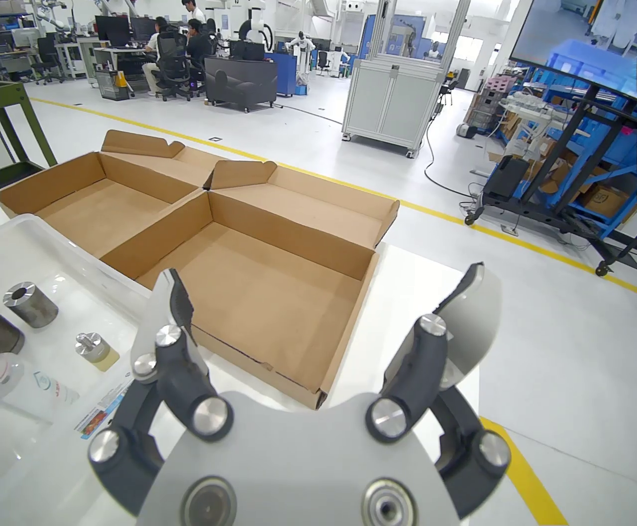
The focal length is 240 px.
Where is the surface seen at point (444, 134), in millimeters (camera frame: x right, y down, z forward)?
(2366, -2102, 3900)

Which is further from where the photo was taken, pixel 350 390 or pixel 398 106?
pixel 398 106

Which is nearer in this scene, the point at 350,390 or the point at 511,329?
the point at 350,390

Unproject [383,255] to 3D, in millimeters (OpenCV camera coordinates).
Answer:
(150, -2, 464)

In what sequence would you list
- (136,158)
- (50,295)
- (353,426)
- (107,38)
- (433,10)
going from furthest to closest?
(107,38) → (433,10) → (136,158) → (50,295) → (353,426)

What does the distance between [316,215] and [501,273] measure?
1.608 m

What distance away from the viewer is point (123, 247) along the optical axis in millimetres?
327

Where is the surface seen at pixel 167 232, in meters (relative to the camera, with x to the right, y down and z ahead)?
(-0.227, -0.040, 0.388)

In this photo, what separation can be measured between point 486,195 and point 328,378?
2.309 metres

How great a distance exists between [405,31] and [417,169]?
1.478m

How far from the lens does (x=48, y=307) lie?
0.976 ft

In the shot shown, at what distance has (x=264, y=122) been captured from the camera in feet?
10.782

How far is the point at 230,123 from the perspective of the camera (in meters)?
3.083

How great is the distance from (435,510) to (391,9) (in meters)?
3.563

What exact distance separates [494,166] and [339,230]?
3763 mm

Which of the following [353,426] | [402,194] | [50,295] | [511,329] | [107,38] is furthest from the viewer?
[107,38]

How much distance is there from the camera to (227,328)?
32.0 cm

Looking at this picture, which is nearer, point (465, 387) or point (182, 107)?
point (465, 387)

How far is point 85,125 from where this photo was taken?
8.402ft

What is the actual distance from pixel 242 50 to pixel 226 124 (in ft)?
4.486

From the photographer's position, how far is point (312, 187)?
1.954 feet

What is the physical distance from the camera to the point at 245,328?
1.056ft

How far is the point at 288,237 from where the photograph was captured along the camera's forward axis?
420 millimetres
